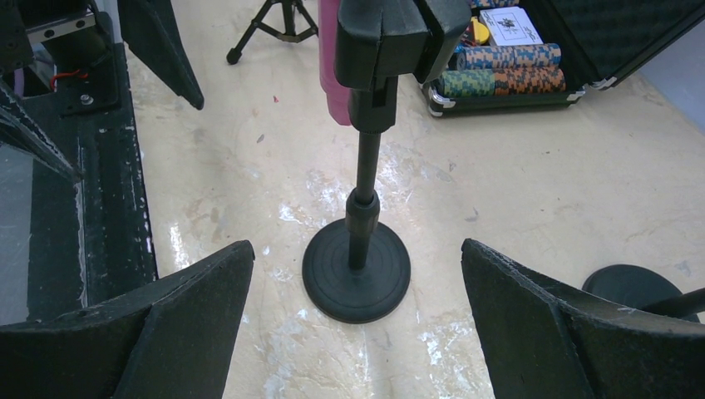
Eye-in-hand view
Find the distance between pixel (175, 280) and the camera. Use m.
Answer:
Looks like 0.098 meters.
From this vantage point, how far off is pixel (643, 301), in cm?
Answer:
Estimated at 35.0 centimeters.
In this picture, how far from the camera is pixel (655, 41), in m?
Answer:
Estimated at 0.407 meters.
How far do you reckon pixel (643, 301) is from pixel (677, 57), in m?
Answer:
~0.390 meters
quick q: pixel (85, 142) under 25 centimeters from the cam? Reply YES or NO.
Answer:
NO.
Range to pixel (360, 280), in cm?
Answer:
About 35.2 centimeters from the camera.
